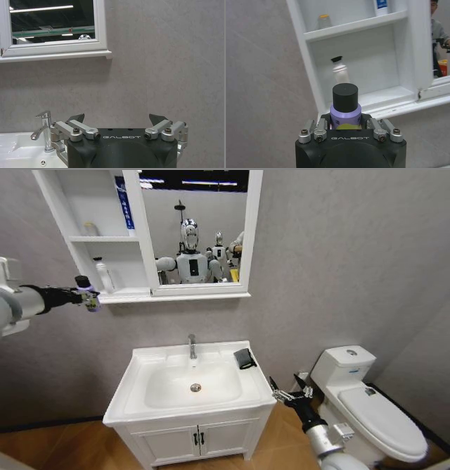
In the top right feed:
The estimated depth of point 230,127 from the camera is 486 millimeters.
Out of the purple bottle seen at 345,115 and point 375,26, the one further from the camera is point 375,26.
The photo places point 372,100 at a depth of 414 millimeters.
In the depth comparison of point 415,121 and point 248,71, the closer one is point 248,71.
